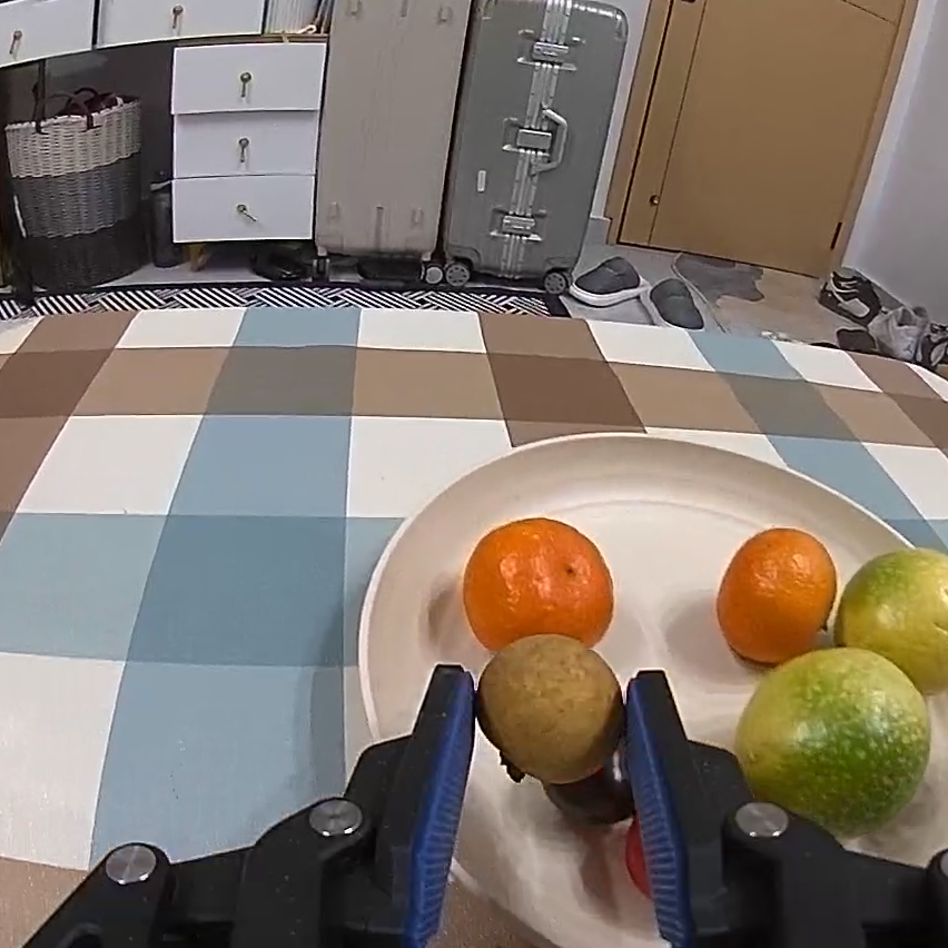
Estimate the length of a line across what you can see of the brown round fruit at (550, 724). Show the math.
Physical span: about 3.0 cm
Opposite edges: (550, 634), (550, 786)
Span in pixels = 786 - 634 = 152 px
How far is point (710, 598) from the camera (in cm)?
26.0
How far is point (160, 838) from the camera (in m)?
0.15
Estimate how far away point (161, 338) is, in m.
0.36
